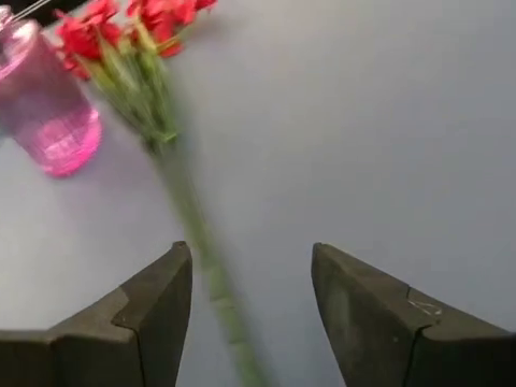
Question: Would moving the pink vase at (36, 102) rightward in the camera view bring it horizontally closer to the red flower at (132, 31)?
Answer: yes

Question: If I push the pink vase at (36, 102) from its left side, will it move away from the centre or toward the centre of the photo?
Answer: toward the centre

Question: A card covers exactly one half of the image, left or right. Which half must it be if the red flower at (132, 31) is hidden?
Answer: left

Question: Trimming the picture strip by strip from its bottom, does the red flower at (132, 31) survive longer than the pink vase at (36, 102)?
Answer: yes

